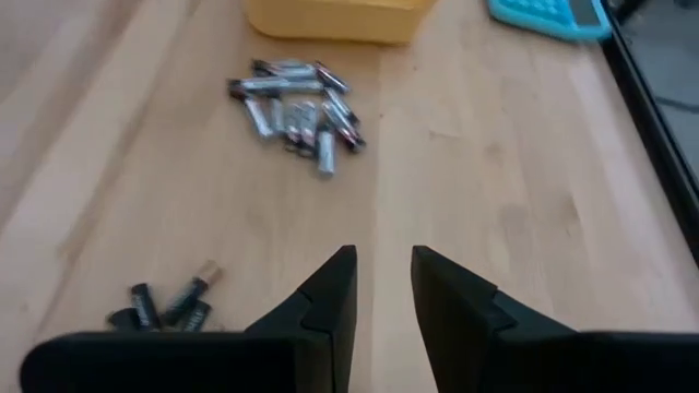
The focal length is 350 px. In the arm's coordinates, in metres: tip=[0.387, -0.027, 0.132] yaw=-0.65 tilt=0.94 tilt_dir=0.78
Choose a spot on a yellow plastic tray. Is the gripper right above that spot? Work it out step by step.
Yellow plastic tray: pixel (379, 21)
Spot straight below the gripper: (327, 340)
Gap right in the image ~ 0.032 m
Gap up in the image ~ 0.278 m
Image right, in the arm's axes = (cos(yaw), sin(yaw)) = (cos(-0.65), sin(-0.65)) = (0.796, -0.605)
Image up, in the arm's axes = (-sin(yaw), cos(yaw)) = (0.605, 0.796)
Move = gap right * image right + gap up * image up = 0.032 * (0.796, -0.605) + 0.278 * (0.605, 0.796) = (0.194, 0.202) m
Goal = tip + move = (0.387, -0.027) + (0.194, 0.202) = (0.581, 0.175) m
Length of the move = sqrt(0.194**2 + 0.202**2) = 0.280 m
Lined up (within 0.02 m)? 0.280 >= 0.02, so no
